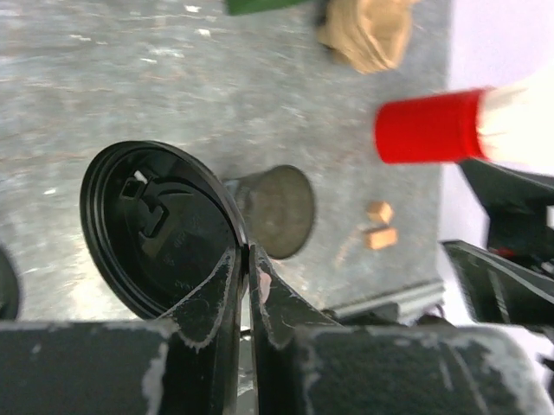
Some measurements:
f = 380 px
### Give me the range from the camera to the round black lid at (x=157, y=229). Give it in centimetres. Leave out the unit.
17.4

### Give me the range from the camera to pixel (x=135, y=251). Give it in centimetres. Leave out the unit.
17.9

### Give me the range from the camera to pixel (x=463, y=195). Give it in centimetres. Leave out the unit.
79.1

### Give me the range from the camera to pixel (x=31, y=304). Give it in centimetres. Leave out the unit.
28.7

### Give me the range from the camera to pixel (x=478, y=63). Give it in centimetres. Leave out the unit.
78.3

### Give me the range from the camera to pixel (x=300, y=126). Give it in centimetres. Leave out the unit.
49.1

